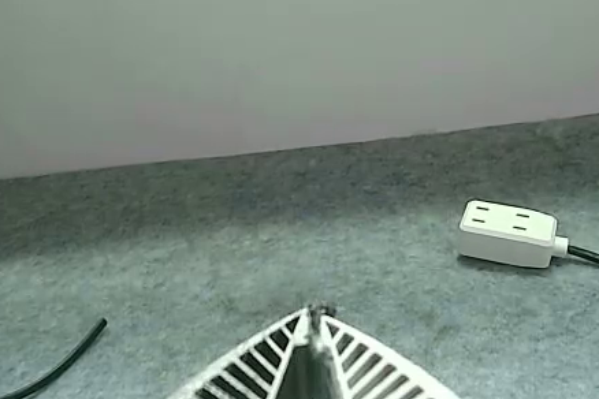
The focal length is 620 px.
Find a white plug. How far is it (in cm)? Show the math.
Location: (498, 232)
Edge pixels: (459, 226), (568, 246)
Span in pixels = √((568 − 459)² + (246 − 226)²) = 111 px
Real span ≈ 5.7 cm
Depth = focal length × real span / span in pixels = 620 × 5.7 / 111 = 31.8 cm
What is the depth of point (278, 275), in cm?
35.2
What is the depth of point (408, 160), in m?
0.440
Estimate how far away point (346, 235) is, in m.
0.376
